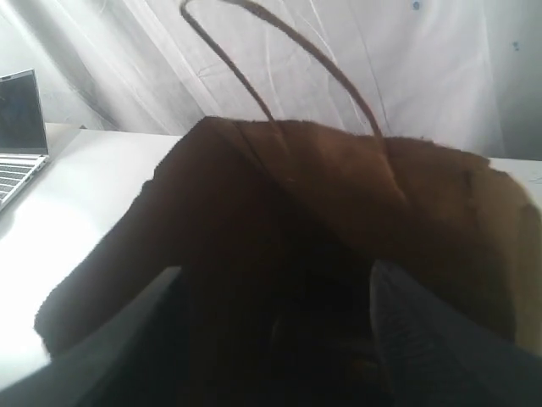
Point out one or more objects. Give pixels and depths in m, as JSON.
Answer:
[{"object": "laptop", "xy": [21, 127], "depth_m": 0.977}]

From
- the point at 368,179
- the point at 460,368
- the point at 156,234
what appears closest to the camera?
the point at 460,368

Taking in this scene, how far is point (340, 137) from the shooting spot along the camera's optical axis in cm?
21.8

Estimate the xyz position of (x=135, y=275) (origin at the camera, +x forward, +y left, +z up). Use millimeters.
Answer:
(262, 84, -57)

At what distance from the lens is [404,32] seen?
0.52 meters

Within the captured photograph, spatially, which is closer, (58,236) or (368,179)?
(368,179)

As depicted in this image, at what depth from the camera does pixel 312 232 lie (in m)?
0.32

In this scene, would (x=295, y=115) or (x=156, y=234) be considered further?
(x=295, y=115)

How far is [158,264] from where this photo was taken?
274mm

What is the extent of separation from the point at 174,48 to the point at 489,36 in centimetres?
53.6

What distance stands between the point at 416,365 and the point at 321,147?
15.7 centimetres

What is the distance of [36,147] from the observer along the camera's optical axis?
97.3 centimetres

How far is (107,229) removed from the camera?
690mm

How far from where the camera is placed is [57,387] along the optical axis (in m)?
0.06

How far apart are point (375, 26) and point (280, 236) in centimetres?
32.7

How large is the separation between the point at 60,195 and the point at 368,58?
0.63 m

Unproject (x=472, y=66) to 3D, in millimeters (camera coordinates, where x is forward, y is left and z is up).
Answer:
(494, -237, 139)

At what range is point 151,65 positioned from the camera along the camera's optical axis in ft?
2.82
